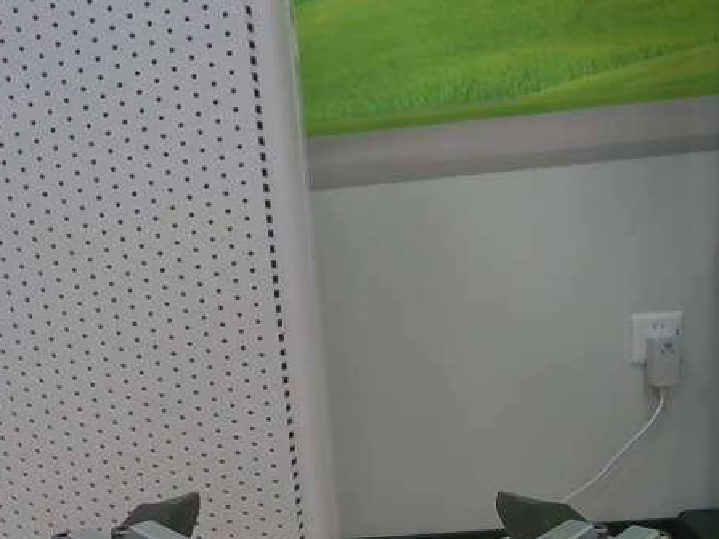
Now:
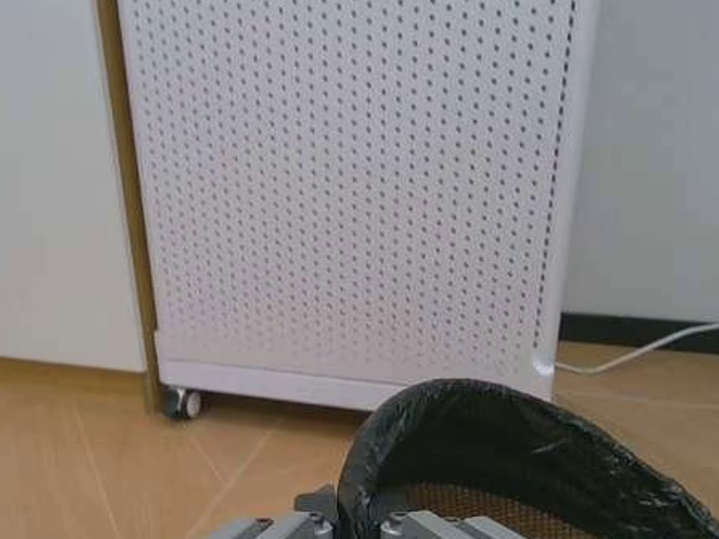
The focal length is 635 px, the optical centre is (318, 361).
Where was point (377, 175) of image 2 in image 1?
[105, 502]
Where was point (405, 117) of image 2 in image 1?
[126, 441]
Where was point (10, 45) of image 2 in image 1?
out of view
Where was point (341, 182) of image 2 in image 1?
[64, 512]
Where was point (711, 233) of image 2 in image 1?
[485, 446]
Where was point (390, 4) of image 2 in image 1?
[89, 329]
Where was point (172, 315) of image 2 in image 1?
out of view
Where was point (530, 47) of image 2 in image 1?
[245, 365]
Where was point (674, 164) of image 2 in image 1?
[438, 387]
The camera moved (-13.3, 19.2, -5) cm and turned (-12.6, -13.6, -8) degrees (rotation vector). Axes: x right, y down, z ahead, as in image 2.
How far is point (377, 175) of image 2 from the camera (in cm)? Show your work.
Same point in image 1: (105, 502)
Lens distortion: small
Corrected for the turn = (105, 502) rotated by (12.6, 13.6, 8) degrees = (259, 338)
Shift in y = 338 - 175 = 163 px
Pixels from centre = 338 - 361 = -23 px
Depth = (focal length · move down - pixels from centre · move ahead) / shift = (635 · 19.2 - (-23) · (-5)) / 163 = (12192 - 115) / 163 = 12077 / 163 = 74.1 cm
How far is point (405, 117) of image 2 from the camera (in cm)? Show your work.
Same point in image 1: (126, 441)
Lens distortion: small
Corrected for the turn = (126, 441) rotated by (12.6, 13.6, 8) degrees = (283, 284)
Shift in y = 284 - 117 = 167 px
Pixels from centre = 284 - 361 = -77 px
Depth = (focal length · move down - pixels from centre · move ahead) / shift = (635 · 19.2 - (-77) · (-5)) / 167 = (12192 - 385) / 167 = 11807 / 167 = 70.7 cm
